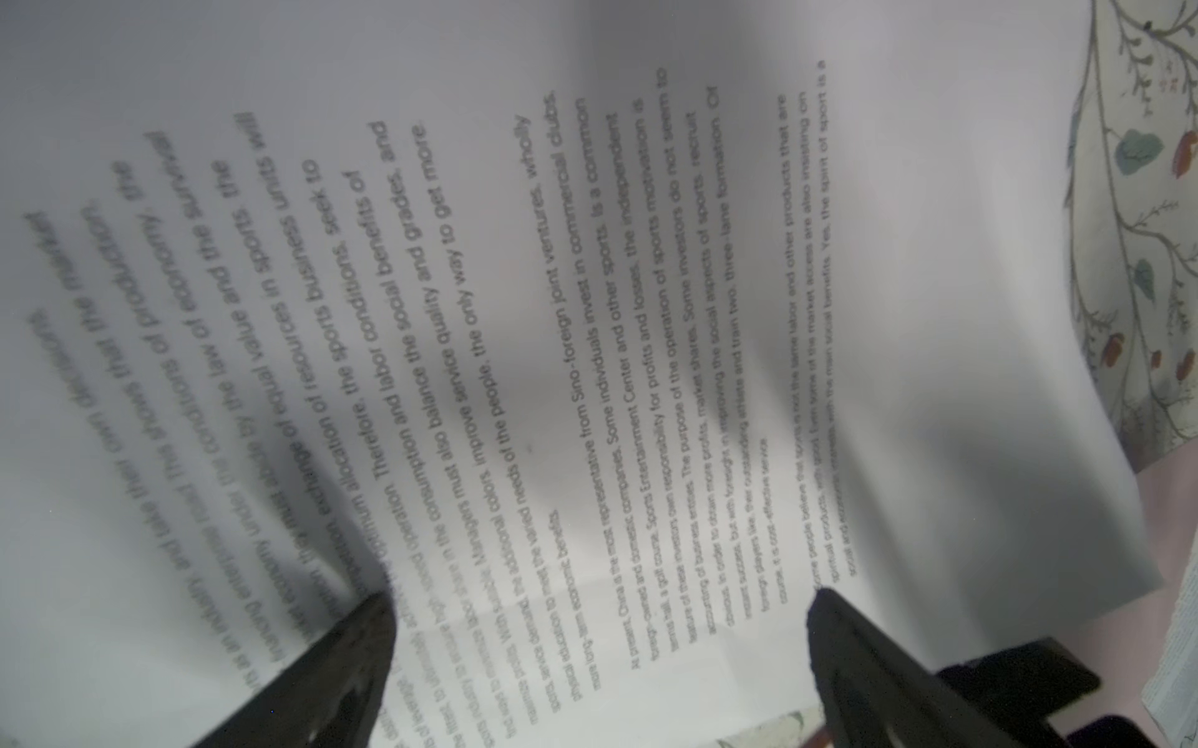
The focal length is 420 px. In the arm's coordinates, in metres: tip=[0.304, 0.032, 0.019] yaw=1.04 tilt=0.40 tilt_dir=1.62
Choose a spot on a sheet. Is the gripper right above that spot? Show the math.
Sheet: at (434, 273)
Spot straight below the gripper: (579, 579)
Offset right in the picture ~ -0.027 m
Offset up in the picture ~ 0.070 m
Picture right, in the arm's axes = (cos(yaw), sin(yaw)) = (cos(1.04), sin(1.04)) = (0.506, 0.862)
Picture up, in the arm's axes = (-sin(yaw), cos(yaw)) = (-0.862, 0.506)
Move = offset right * picture right + offset up * picture up = -0.027 * (0.506, 0.862) + 0.070 * (-0.862, 0.506) = (-0.074, 0.012) m
New position = tip + move = (0.304, 0.032) + (-0.074, 0.012) = (0.230, 0.044) m
Distance to move = sqrt((-0.074)**2 + 0.012**2) = 0.075 m
Lined up (within 0.02 m)? 0.075 >= 0.02, so no
